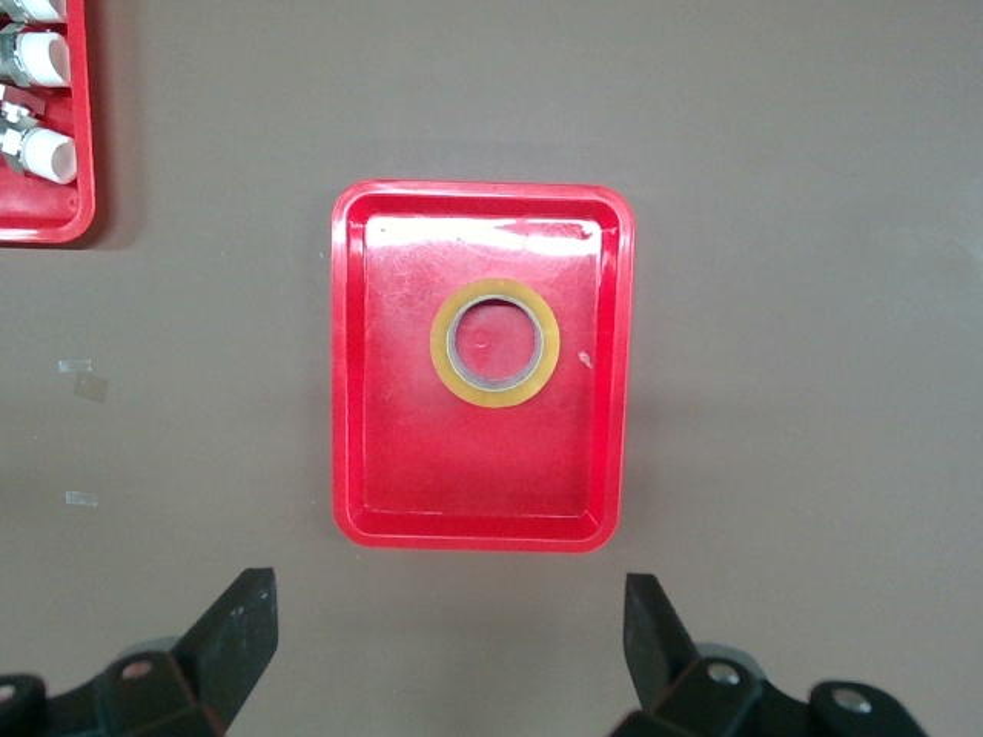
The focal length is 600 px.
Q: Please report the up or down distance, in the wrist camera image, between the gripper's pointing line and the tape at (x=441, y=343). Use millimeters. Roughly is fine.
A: 43 millimetres up
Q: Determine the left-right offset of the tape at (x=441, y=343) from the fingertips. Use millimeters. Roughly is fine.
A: 32 millimetres left
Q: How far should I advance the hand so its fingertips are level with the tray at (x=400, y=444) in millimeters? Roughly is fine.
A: about 401 millimetres
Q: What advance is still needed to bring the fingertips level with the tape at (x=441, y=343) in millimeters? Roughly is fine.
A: about 350 millimetres
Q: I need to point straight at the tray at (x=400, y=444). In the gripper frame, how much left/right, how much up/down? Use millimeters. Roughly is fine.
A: 76 millimetres left; 57 millimetres down
